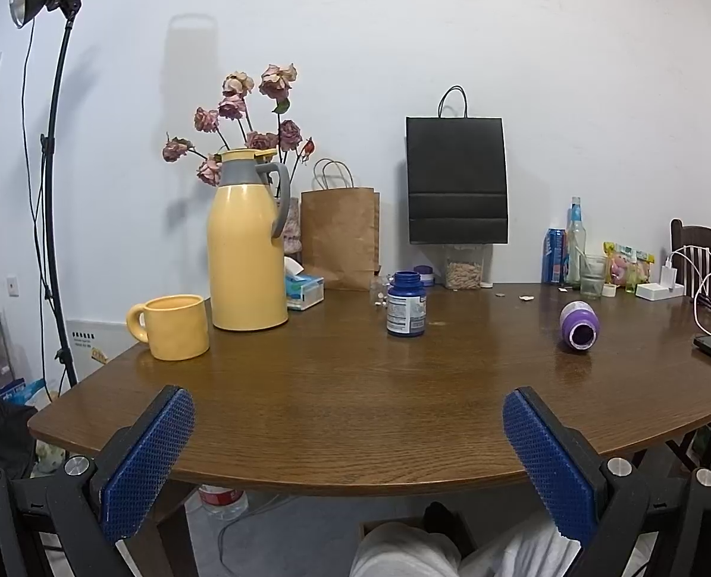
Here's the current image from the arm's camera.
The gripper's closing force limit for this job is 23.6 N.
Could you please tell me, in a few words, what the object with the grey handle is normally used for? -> Holding and pouring drinks
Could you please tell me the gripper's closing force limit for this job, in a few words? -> 23.6 N
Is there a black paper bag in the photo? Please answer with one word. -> Yes
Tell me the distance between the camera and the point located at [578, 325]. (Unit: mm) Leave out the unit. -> 460
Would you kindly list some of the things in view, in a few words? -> Table, mug, jug, flowers, bags, bottles
